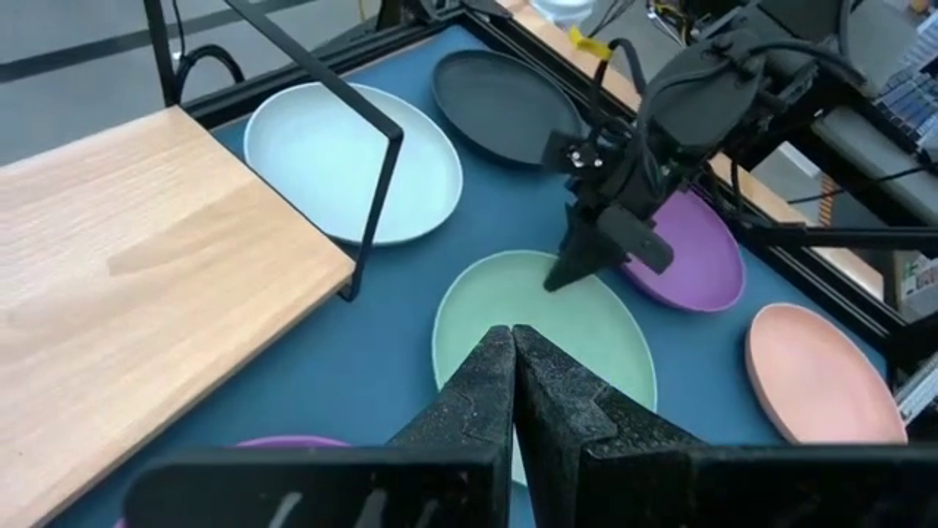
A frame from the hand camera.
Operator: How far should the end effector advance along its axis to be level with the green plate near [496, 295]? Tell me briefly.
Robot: Looks like 287 mm.
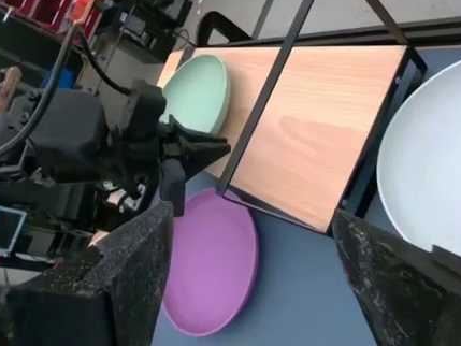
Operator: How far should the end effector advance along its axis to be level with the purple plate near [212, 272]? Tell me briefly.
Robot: Looks like 287 mm.
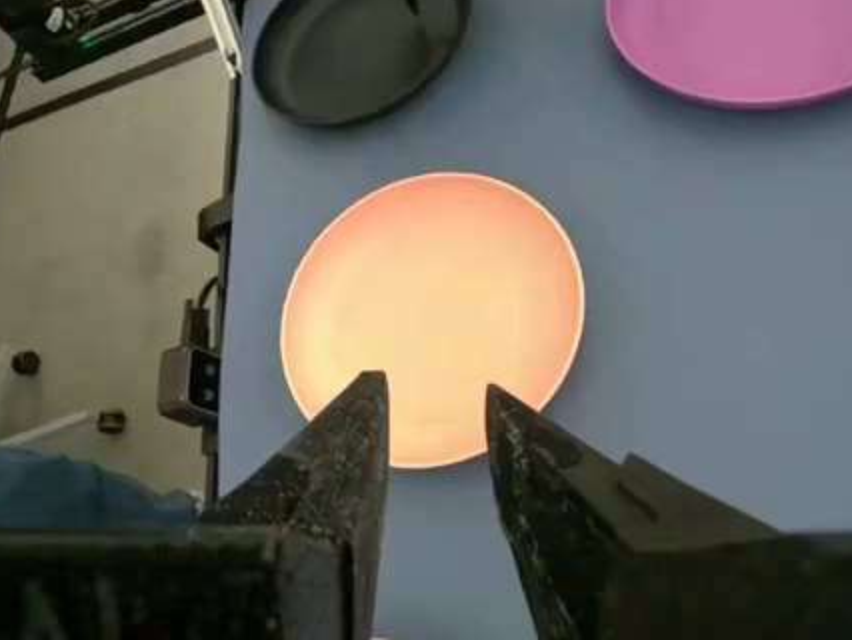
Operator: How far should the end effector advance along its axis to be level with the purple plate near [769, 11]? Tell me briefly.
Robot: Looks like 349 mm.
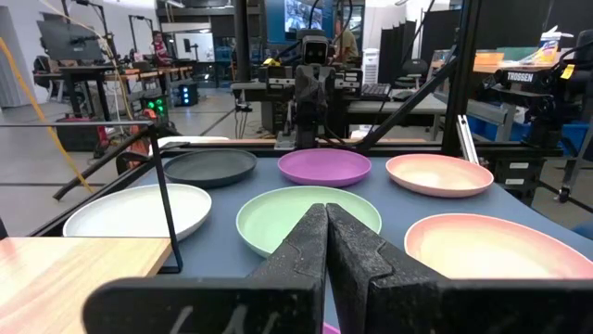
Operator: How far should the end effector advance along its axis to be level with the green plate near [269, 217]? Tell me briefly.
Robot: Looks like 298 mm.
